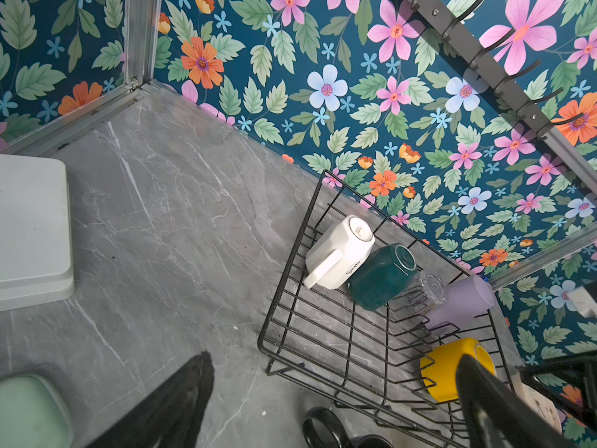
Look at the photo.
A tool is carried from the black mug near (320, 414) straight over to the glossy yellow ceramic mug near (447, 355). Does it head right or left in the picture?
Right
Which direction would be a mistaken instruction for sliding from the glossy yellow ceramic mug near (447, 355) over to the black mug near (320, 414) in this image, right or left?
Right
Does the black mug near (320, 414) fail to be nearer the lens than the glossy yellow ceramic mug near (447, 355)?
No
